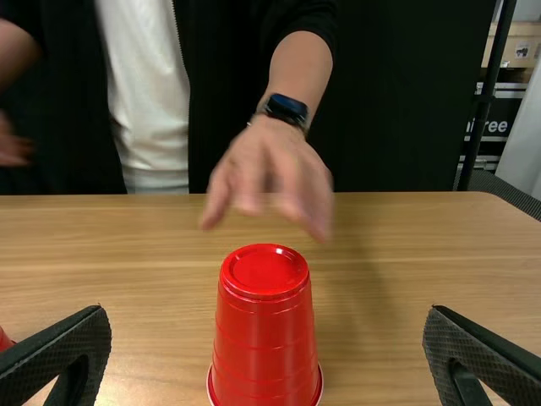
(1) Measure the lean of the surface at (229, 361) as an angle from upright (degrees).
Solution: About 10°.
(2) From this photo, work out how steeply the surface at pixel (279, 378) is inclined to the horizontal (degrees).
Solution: About 79°.
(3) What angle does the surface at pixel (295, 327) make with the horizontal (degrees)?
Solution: About 79°.
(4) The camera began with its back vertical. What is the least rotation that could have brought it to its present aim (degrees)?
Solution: About 25°.
